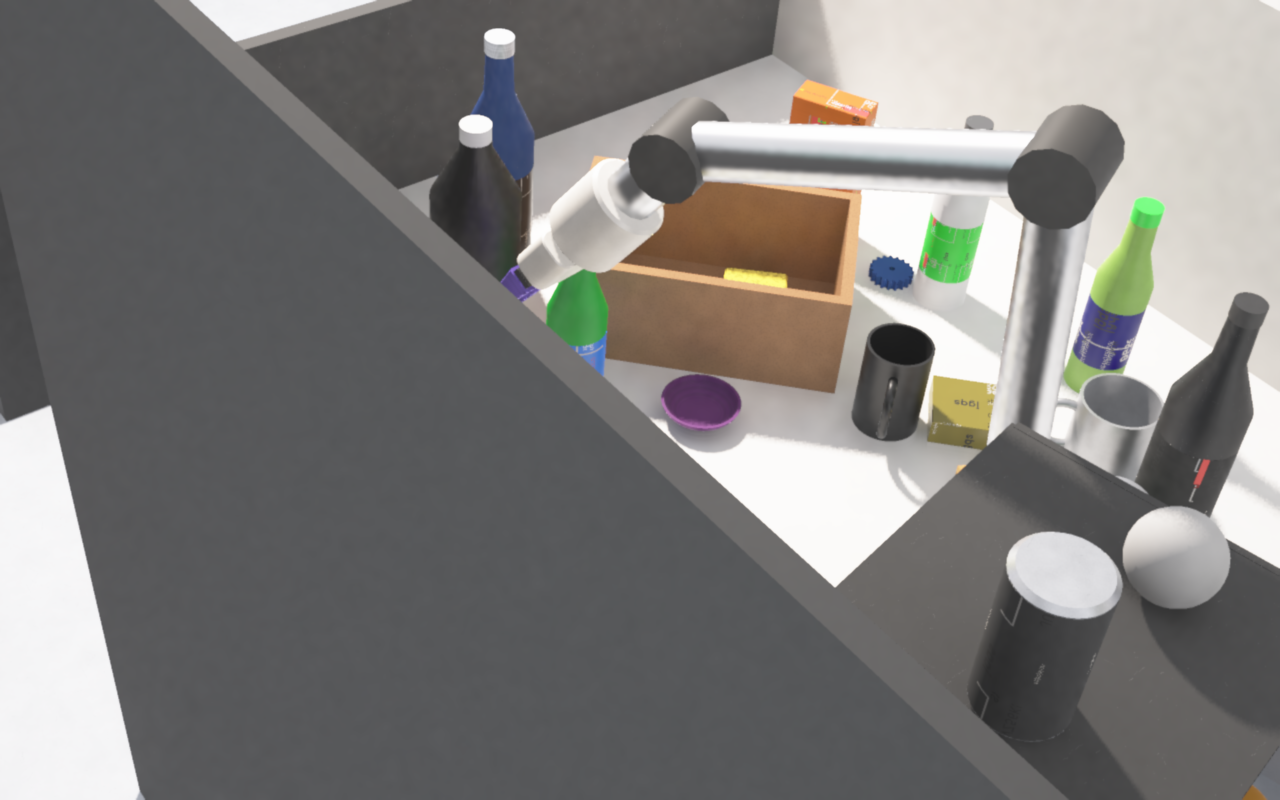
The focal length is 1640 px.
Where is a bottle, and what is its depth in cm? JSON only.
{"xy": [1205, 417], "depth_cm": 145.7}
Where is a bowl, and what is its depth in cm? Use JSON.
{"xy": [701, 402], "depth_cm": 171.2}
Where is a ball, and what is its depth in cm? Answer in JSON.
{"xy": [1176, 557], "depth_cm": 104.4}
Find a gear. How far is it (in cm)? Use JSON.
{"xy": [891, 272], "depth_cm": 188.8}
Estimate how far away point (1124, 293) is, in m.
1.673
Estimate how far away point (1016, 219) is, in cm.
200.7
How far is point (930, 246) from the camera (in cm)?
181.8
